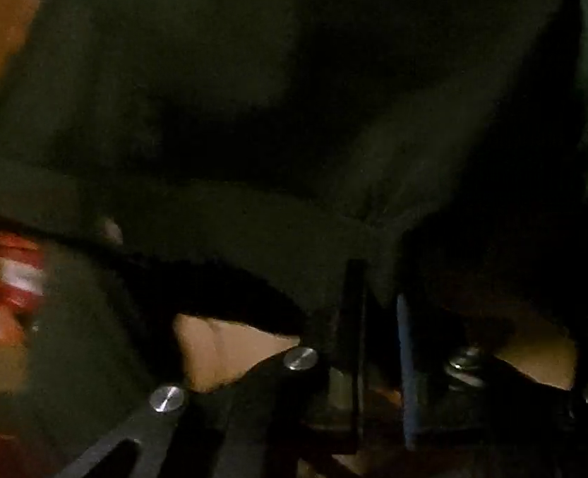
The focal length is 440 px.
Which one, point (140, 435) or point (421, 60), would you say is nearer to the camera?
point (140, 435)

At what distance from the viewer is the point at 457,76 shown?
120 millimetres

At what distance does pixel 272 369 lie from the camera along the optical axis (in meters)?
0.090

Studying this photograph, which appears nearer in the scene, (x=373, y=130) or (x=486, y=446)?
(x=486, y=446)

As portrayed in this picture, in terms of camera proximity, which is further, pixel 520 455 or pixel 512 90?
pixel 512 90

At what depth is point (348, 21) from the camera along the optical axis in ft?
0.417

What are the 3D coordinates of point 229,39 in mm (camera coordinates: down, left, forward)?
(-71, 26, 146)

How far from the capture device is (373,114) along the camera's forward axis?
0.450ft

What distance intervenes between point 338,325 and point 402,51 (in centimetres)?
8.6

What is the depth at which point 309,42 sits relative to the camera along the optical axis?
0.441ft

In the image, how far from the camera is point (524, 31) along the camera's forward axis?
106 millimetres

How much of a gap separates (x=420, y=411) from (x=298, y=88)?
11.0cm

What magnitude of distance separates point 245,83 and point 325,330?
3.68 inches

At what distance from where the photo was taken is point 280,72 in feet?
0.466

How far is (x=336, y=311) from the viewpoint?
105 mm

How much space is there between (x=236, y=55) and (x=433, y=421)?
0.434ft

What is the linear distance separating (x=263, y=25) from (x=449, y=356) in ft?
0.396

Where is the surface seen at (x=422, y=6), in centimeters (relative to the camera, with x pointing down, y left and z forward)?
(-7.2, -3.8, 11.7)

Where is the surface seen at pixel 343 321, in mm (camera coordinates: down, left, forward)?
(20, -11, 102)

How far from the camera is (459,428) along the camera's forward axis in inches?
2.73

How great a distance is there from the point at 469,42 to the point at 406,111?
30mm
